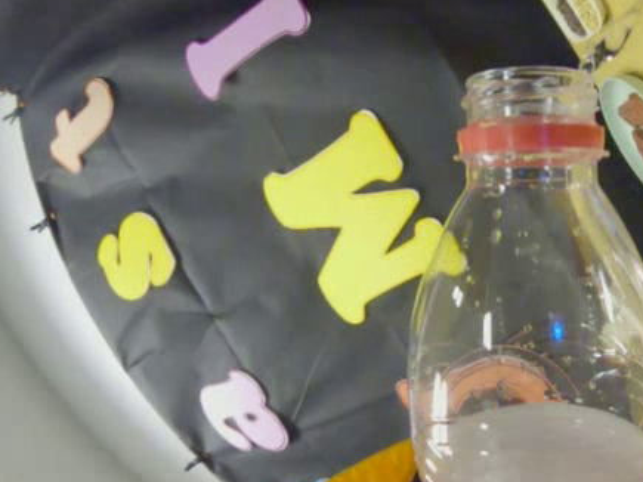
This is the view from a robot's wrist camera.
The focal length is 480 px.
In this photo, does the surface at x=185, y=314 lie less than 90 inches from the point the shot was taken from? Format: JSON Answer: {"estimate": true}
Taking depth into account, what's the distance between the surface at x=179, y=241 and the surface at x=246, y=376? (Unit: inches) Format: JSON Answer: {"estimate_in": 14.2}
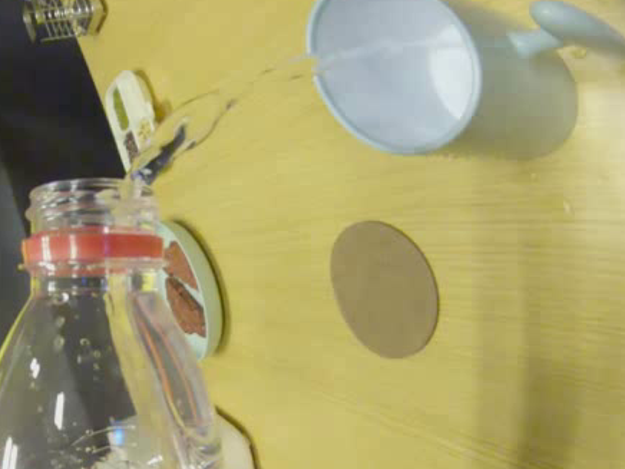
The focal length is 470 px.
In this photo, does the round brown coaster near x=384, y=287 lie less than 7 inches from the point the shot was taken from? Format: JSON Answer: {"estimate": false}
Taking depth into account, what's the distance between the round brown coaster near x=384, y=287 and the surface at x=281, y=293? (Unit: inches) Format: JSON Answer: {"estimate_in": 5.4}
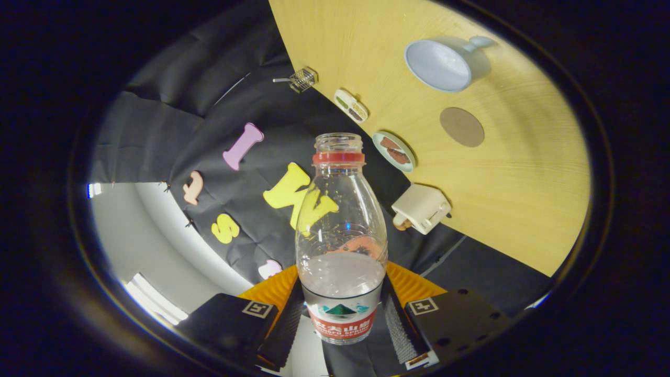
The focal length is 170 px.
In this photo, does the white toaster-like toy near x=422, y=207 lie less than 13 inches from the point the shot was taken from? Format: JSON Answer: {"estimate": false}
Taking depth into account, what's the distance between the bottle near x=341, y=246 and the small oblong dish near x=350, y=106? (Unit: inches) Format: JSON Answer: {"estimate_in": 24.0}
